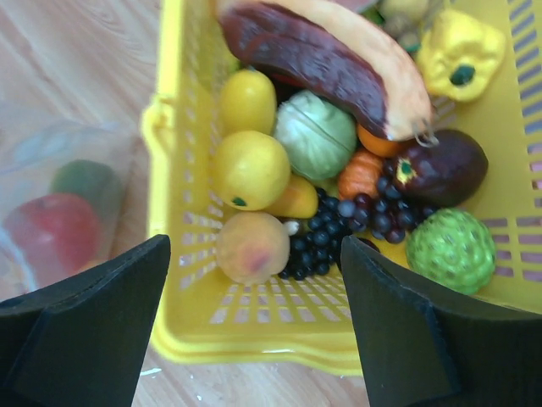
Prompt: Can you tell how far the green cabbage at pixel (315, 134) is from the camera?
Response: Relative to the camera, the green cabbage at pixel (315, 134) sits at a depth of 0.339 m.

Prompt: Tell me how far into the scene pixel (409, 296) sits, measured from the camera.
Response: Pixel (409, 296) has a depth from the camera of 0.083 m.

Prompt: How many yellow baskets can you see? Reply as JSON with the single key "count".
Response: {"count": 1}

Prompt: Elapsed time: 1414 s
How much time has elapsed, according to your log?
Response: 1414 s

Prompt: What's the camera depth reading for pixel (478, 80)?
Response: Pixel (478, 80) is at a depth of 0.309 m.

Prompt: Which lies at the greater depth: pixel (82, 281) or pixel (219, 42)?
Response: Out of pixel (82, 281) and pixel (219, 42), the one further from the camera is pixel (219, 42).

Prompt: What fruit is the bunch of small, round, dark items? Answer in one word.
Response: Grapes

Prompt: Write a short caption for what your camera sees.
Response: Toy produce in a yellow basket

